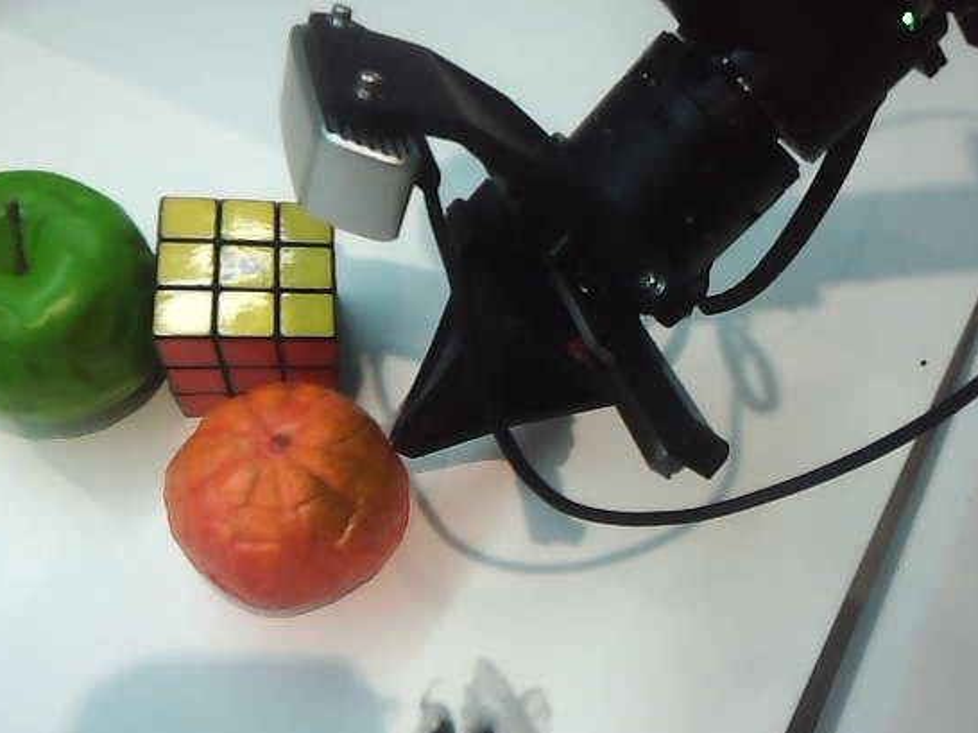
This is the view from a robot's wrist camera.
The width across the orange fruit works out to 6.7 cm.
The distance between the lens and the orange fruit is 23.7 cm.
